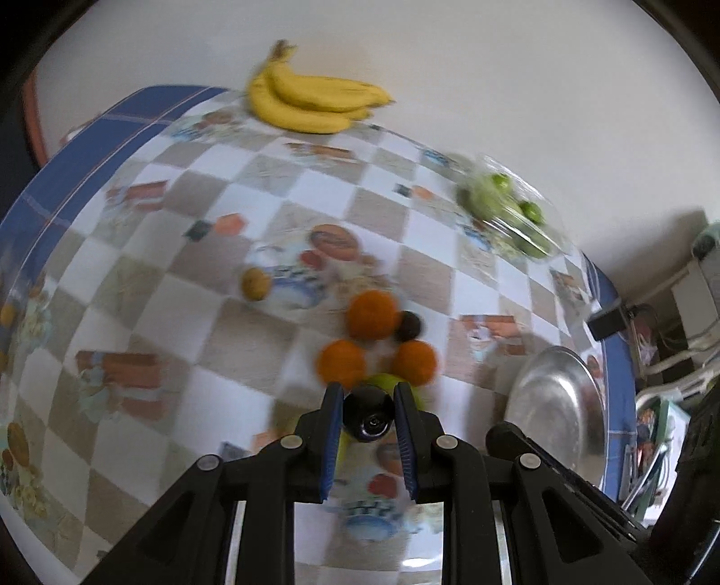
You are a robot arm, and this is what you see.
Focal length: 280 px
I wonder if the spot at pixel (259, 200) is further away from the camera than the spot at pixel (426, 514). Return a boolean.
True
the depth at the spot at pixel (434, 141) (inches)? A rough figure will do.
16
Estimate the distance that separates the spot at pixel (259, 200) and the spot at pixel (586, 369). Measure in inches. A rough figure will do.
18
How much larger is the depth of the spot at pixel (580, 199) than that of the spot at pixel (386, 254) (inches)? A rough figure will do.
4
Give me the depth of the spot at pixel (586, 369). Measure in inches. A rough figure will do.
11
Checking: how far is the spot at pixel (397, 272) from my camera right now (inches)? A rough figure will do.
11
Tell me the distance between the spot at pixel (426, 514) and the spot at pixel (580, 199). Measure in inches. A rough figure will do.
23
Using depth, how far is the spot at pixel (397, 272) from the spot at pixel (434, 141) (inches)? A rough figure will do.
12
